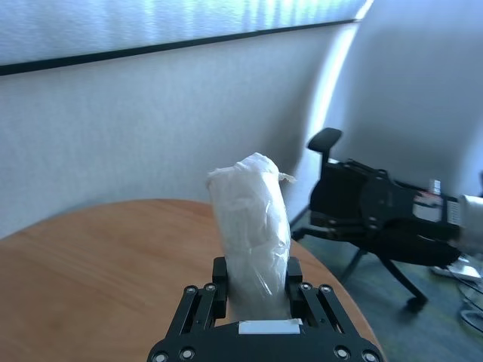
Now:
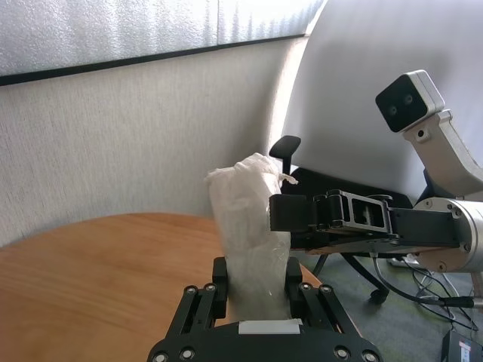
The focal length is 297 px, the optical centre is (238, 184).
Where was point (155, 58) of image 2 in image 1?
[190, 44]
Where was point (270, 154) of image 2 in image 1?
[308, 147]
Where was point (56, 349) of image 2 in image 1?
[75, 323]
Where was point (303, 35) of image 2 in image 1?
[353, 20]
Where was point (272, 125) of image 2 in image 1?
[313, 116]
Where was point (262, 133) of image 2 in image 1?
[302, 124]
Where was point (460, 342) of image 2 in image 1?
out of view
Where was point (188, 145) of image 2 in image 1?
[221, 134]
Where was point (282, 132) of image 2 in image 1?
[324, 124]
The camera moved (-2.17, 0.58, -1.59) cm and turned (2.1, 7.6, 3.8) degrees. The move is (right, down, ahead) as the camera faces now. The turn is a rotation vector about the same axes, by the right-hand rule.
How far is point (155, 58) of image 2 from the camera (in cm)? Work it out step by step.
Same point in image 1: (190, 44)
Lens distortion: small
Corrected for the turn = (190, 44) rotated by (-2.1, -7.6, -3.8) degrees = (141, 58)
Disparity in x = 141 - 155 = -14 px
Pixels from centre = 141 - 238 = -97 px
Depth = (focal length * move right - pixels from centre * move ahead) / disparity = (297 * (-2.17) - (-97) * (-1.59)) / (-14) = (-644.49 - 154.23) / (-14) = -798.72 / (-14) = 57.1 cm
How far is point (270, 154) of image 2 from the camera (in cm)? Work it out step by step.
Same point in image 1: (308, 147)
Lens distortion: small
Corrected for the turn = (308, 147) rotated by (-2.1, -7.6, -3.8) degrees = (265, 156)
Disparity in x = 265 - 270 = -5 px, too small to triangulate
Depth: about 118.8 cm
